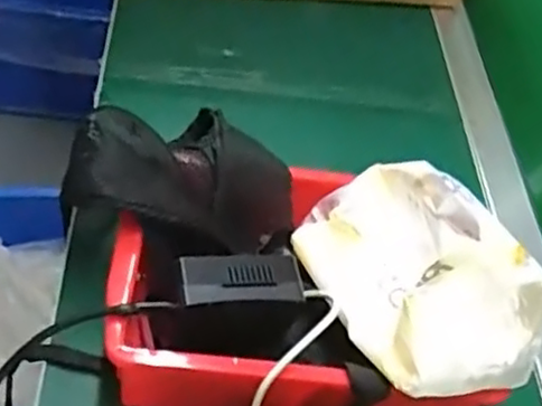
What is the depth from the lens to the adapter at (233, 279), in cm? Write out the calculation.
Edge pixels: (181, 281), (301, 276)
True size parallel to the image plane ≈ 7.0 cm
Size in the image = √((301 - 181)² + (281 - 276)²) = 120 px
Focal length ≈ 740 px
Depth = focal length · true size / size in the image = 740 · 7.0 / 120 = 43.2 cm
